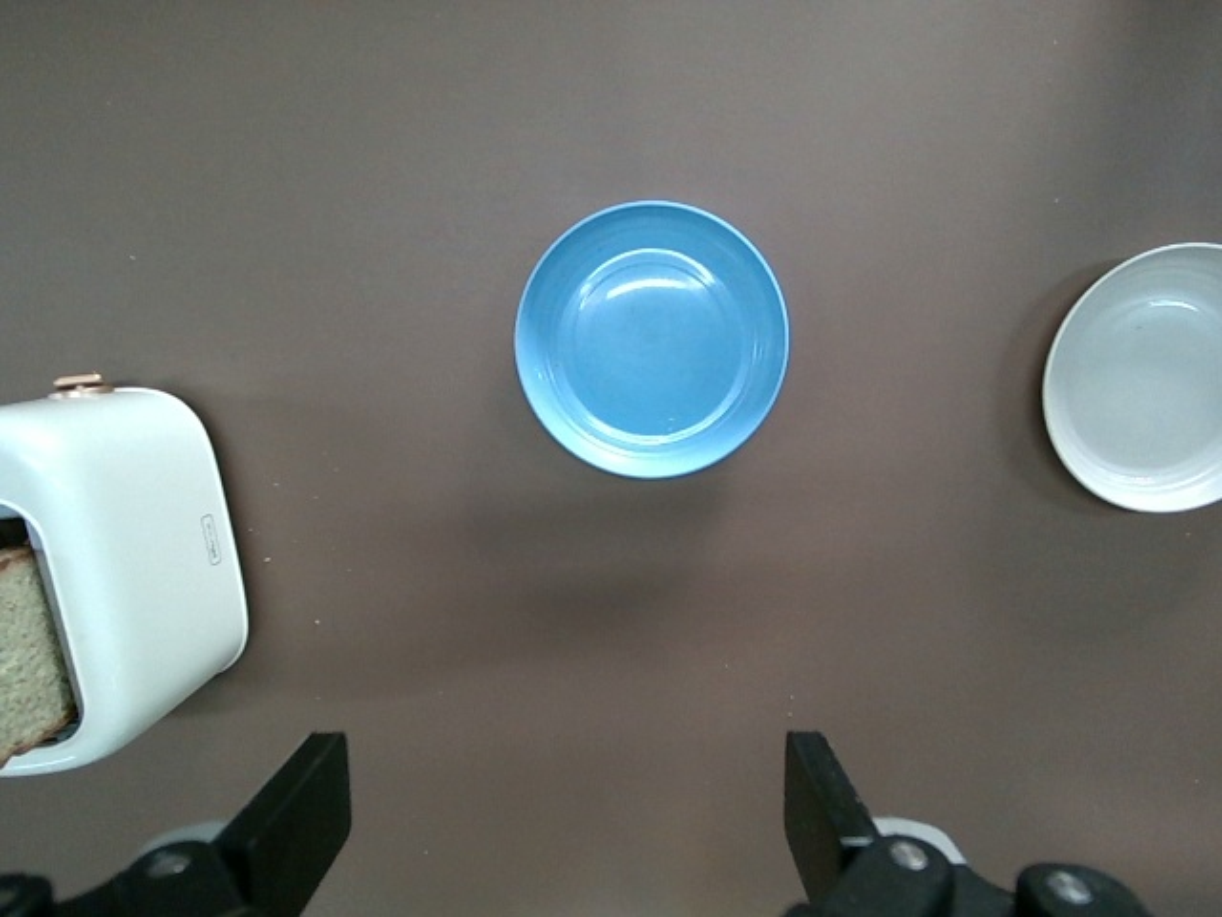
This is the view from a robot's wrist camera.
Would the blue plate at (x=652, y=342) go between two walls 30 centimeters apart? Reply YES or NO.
YES
